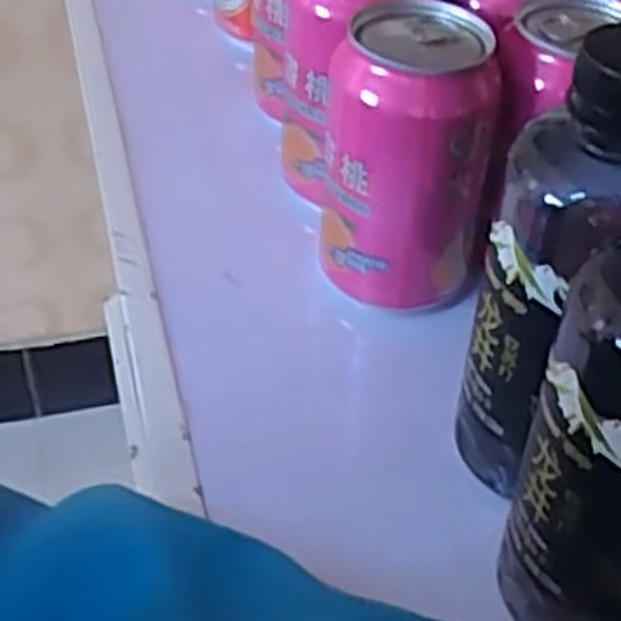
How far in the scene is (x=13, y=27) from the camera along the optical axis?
1.051 m

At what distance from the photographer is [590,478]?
10.51 inches

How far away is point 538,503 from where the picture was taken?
0.291 metres

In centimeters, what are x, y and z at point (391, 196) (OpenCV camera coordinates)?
(3.1, -4.3, 39.5)

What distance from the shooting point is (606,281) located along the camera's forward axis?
0.846ft

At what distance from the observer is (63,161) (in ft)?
3.833

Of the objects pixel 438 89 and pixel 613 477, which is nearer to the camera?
pixel 613 477

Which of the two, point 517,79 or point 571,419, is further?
point 517,79

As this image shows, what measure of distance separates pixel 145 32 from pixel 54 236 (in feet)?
1.846

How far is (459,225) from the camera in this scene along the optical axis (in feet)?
1.328

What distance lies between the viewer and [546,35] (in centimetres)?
38.5

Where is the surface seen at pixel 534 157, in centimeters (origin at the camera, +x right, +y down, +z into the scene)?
(6.5, -4.4, 30.0)

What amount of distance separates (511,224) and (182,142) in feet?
1.507

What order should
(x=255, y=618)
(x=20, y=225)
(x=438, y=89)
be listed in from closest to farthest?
(x=255, y=618) → (x=438, y=89) → (x=20, y=225)

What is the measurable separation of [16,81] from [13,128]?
0.061 m

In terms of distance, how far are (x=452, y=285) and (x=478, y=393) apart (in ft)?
0.276

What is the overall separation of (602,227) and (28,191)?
995 mm

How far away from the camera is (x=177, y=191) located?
744 mm

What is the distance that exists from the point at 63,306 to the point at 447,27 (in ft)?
3.224

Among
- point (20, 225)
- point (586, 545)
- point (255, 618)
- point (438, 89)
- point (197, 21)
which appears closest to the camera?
point (255, 618)

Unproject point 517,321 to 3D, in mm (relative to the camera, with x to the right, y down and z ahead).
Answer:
(63, 3, 313)

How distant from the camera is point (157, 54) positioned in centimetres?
71.8
